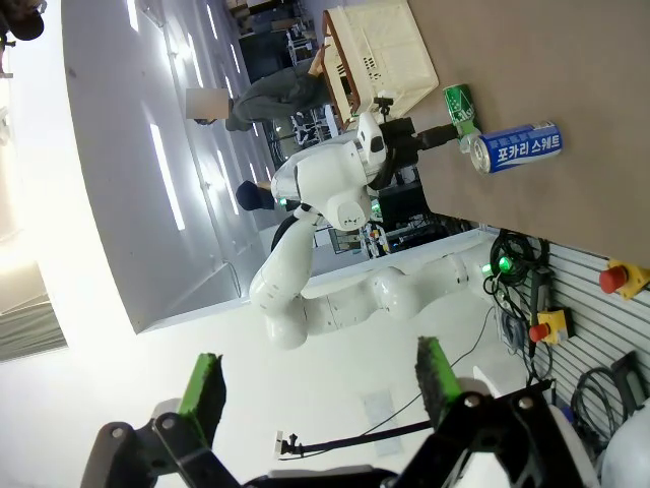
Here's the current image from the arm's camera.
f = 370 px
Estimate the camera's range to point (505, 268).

around 3.0 feet

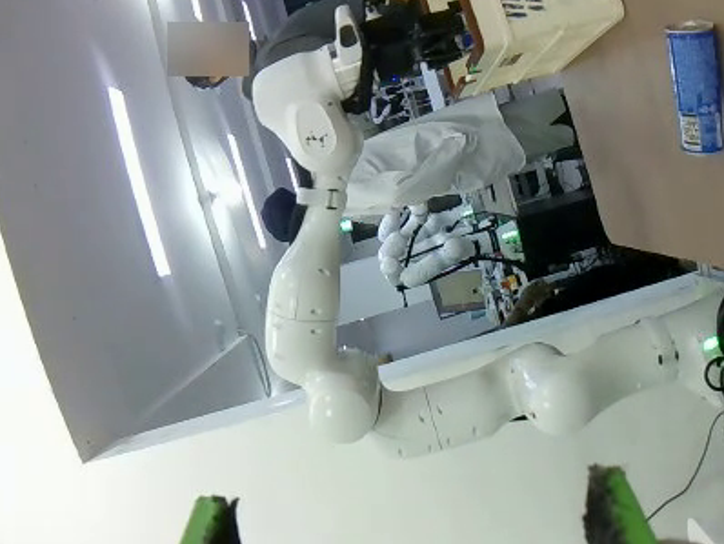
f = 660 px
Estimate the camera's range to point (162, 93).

around 14.0 feet

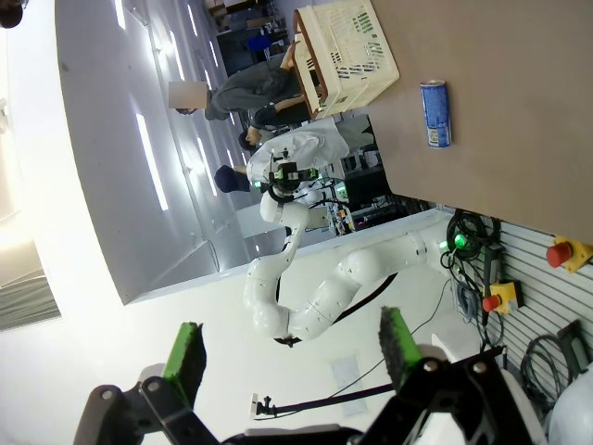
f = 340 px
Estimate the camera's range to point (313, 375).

around 6.7 feet

